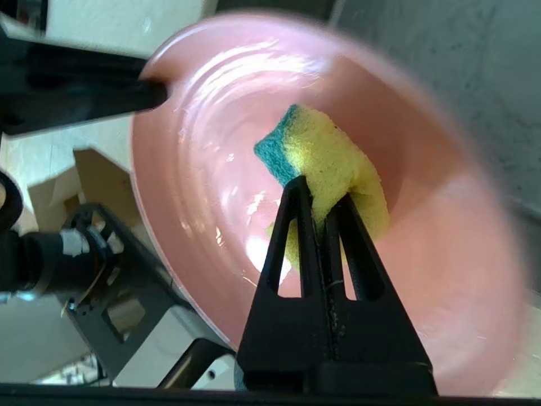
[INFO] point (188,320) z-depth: 44.1 cm
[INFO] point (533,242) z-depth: 38.0 cm
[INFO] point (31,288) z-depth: 43.0 cm
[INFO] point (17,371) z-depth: 145.6 cm
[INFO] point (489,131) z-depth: 39.7 cm
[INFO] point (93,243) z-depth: 49.4 cm
